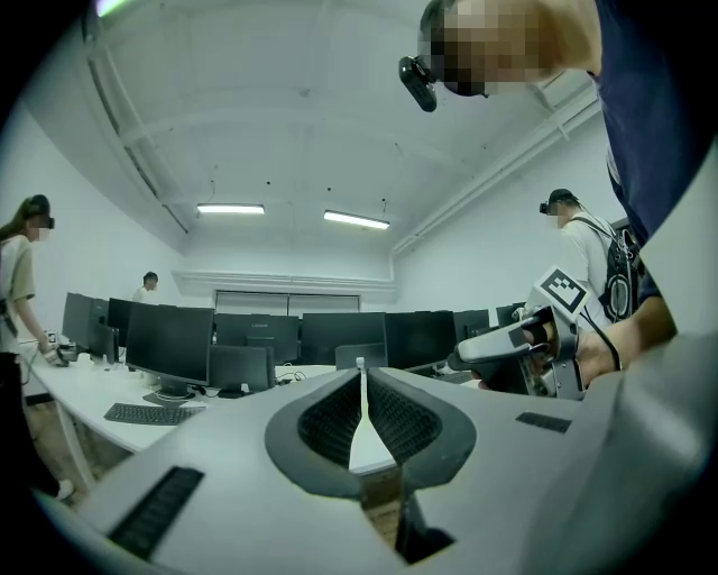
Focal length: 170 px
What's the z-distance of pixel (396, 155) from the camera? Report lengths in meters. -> 2.093
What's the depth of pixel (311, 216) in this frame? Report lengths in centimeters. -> 329.7
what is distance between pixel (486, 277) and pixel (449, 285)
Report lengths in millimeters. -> 720
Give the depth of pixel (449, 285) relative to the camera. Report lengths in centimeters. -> 282.6
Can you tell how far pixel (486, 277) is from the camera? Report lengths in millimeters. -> 2169
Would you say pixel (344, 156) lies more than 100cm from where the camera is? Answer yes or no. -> Yes
